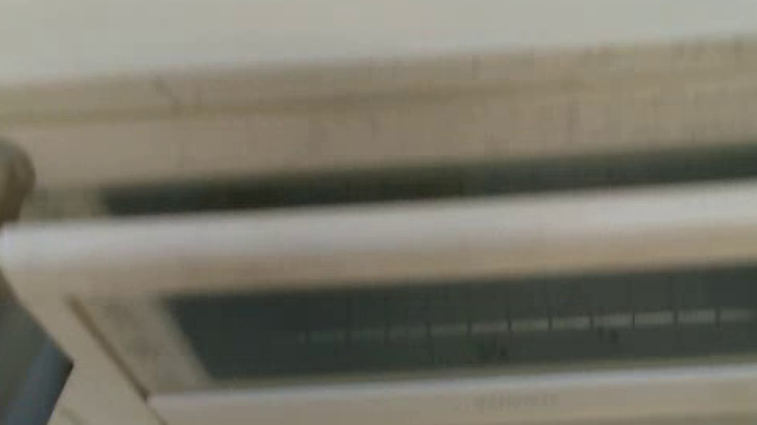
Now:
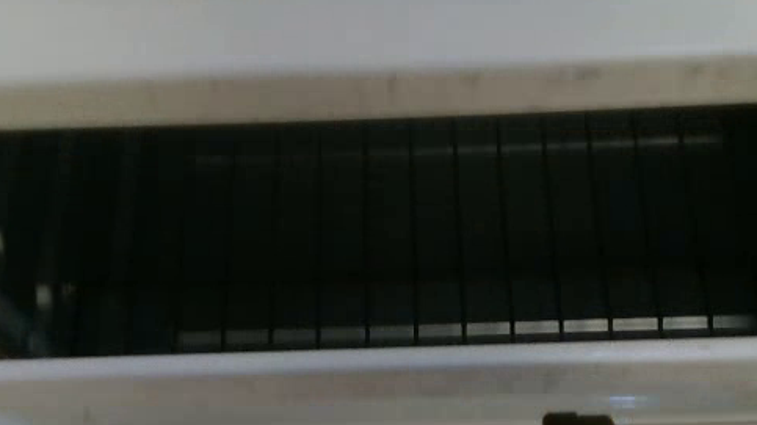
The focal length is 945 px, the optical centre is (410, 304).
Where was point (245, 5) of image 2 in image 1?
[380, 31]
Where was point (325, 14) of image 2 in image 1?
[435, 35]
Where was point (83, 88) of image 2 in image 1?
[273, 88]
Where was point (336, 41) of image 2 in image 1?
[443, 52]
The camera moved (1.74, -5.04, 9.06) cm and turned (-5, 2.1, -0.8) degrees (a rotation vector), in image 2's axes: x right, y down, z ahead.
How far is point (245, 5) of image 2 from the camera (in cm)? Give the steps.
Same point in image 1: (380, 31)
Lens distortion: small
Without the rotation = (380, 31) rotated by (5, -2.1, 0.8) degrees = (348, -62)
Disparity in x = 348 - 245 = 103 px
Pixels from centre = 348 - 410 = -62 px
Depth = (focal length * move right - pixels from centre * move ahead) / disparity = (945 * 1.74 - (-62) * 9.06) / 103 = (1644.3 - (-561.72)) / 103 = 2206.02 / 103 = 21.4 cm
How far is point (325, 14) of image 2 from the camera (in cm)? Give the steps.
Same point in image 1: (435, 35)
Lens distortion: small
Without the rotation = (435, 35) rotated by (5, -2.1, 0.8) degrees = (405, -56)
Disparity in x = 405 - 325 = 80 px
Pixels from centre = 405 - 410 = -5 px
Depth = (focal length * move right - pixels from centre * move ahead) / disparity = (945 * 1.74 - (-5) * 9.06) / 80 = (1644.3 - (-45.3)) / 80 = 1689.6 / 80 = 21.1 cm
